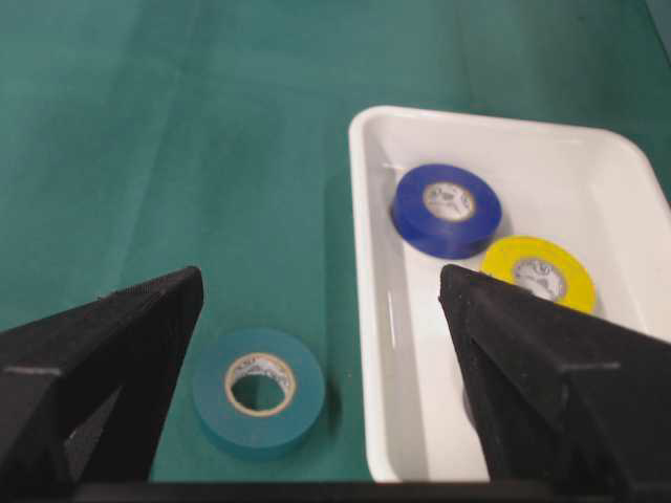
With the gripper opened to 20 centimetres, will the teal tape fit between the fingers? True or false?
True.
